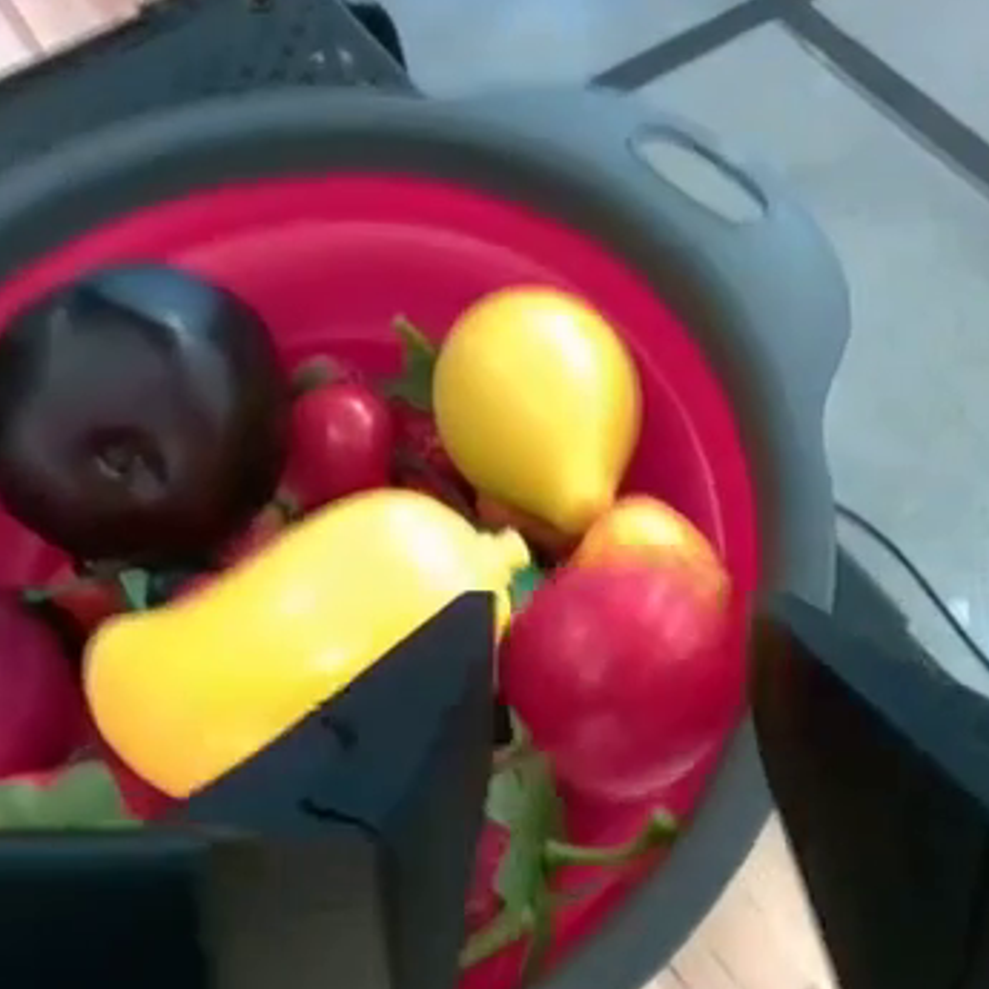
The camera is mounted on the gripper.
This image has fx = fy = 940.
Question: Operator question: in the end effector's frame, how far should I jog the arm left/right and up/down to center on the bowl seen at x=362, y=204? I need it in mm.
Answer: Move 55 millimetres to the left and 40 millimetres up.

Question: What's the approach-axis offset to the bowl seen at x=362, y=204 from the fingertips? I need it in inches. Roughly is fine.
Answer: Approximately 5 inches.

